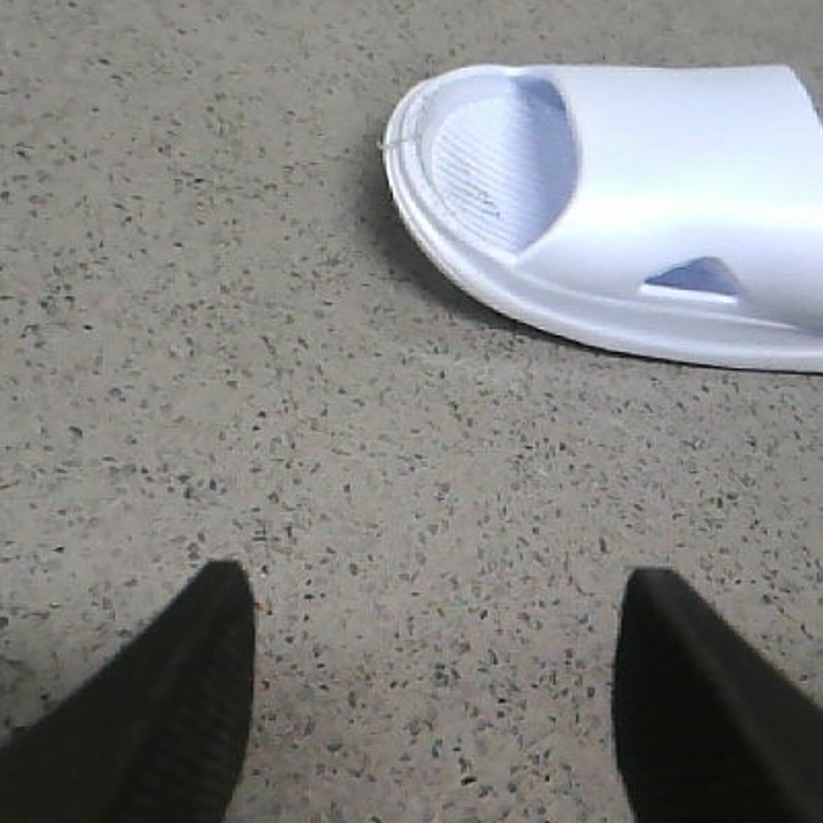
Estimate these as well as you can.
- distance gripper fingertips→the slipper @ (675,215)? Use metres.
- 0.179 metres
